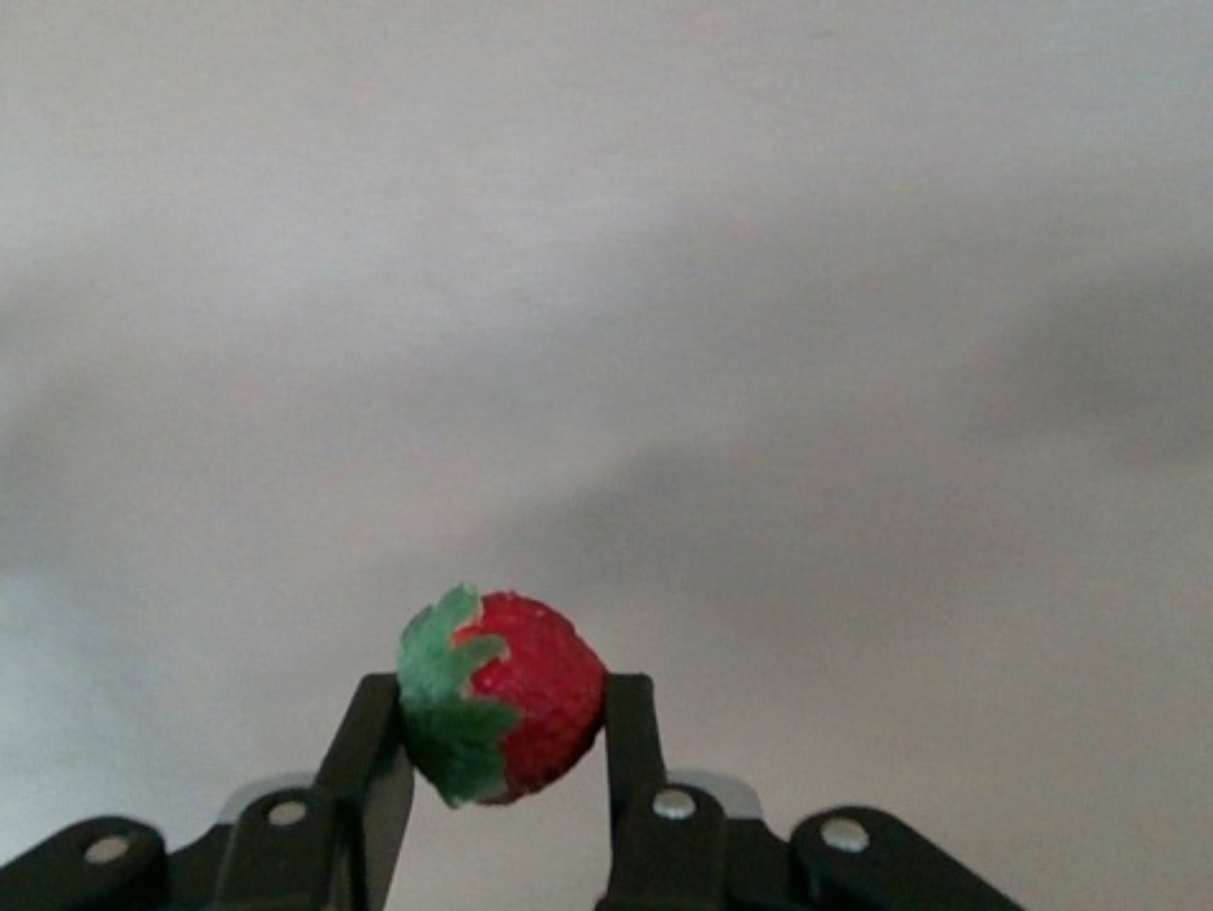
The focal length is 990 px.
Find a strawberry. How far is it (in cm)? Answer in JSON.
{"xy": [499, 673], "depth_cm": 14.0}
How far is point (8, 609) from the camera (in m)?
0.447
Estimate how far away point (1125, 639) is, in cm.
23.4
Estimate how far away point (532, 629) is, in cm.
14.7
